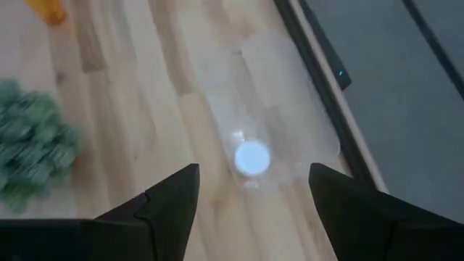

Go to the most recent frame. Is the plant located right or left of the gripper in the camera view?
left
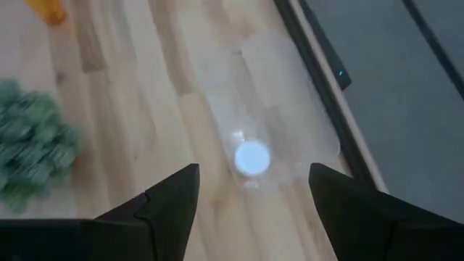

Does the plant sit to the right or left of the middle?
left
